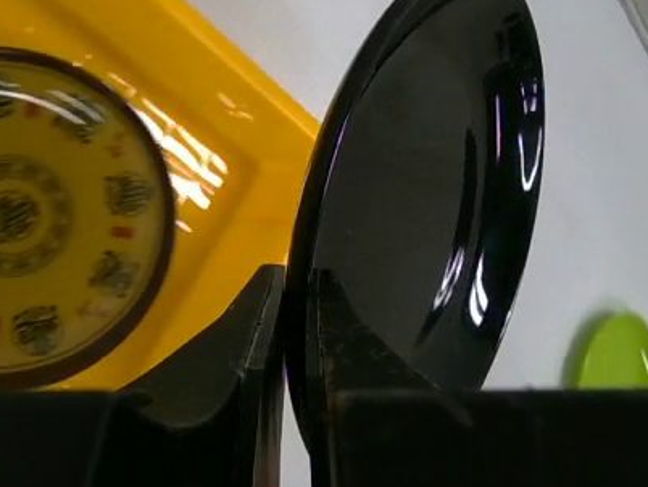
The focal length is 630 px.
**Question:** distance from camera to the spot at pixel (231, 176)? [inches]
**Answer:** Approx. 14.2 in

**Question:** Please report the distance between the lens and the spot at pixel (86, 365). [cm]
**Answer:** Approx. 30.1 cm

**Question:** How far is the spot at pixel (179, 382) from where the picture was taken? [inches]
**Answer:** Approx. 3.2 in

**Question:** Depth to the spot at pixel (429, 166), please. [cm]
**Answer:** Approx. 19.0 cm

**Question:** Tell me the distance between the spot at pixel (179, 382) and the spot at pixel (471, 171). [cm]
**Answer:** Approx. 15.1 cm

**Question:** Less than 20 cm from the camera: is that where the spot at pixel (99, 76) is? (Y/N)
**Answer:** N

